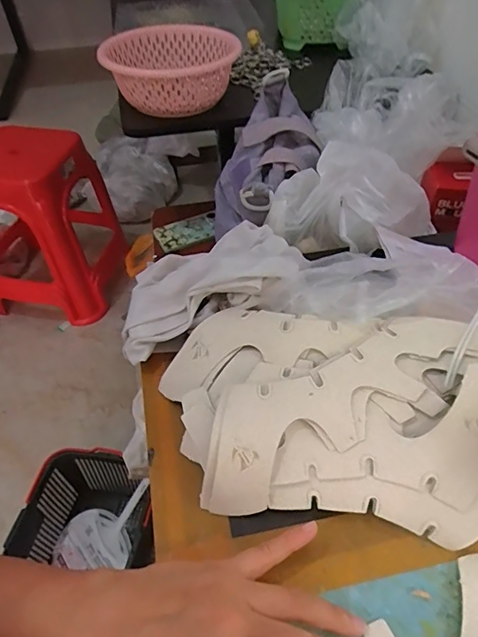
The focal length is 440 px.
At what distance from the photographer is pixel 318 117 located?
2.384ft

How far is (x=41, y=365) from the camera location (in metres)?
1.34

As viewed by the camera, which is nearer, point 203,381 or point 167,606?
point 167,606

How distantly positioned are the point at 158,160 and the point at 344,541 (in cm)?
177.9

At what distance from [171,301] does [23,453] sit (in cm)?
96.8

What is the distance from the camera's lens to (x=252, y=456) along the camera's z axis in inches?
11.58

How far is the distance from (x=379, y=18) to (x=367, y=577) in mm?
935

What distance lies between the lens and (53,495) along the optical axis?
934 mm

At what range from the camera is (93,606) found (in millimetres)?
249

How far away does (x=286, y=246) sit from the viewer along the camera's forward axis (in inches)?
16.17

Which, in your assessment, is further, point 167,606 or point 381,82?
point 381,82

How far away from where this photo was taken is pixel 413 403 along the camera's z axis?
0.31 m

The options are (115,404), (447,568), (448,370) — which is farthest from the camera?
(115,404)

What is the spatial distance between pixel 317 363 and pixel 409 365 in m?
0.07

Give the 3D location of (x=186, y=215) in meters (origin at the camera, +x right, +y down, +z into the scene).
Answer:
(-0.107, -0.209, 0.897)

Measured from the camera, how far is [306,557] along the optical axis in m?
0.29

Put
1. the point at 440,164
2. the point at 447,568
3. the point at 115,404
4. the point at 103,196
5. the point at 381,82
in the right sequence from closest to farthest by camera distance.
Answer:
the point at 447,568, the point at 440,164, the point at 381,82, the point at 115,404, the point at 103,196

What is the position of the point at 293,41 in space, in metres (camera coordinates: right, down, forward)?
(0.122, -0.614, 0.972)

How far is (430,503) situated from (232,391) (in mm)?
150

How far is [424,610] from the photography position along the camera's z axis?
0.27 meters

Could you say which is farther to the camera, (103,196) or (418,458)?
(103,196)

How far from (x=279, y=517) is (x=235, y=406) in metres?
0.08

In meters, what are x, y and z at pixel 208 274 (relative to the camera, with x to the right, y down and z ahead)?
(-0.027, -0.039, 0.388)
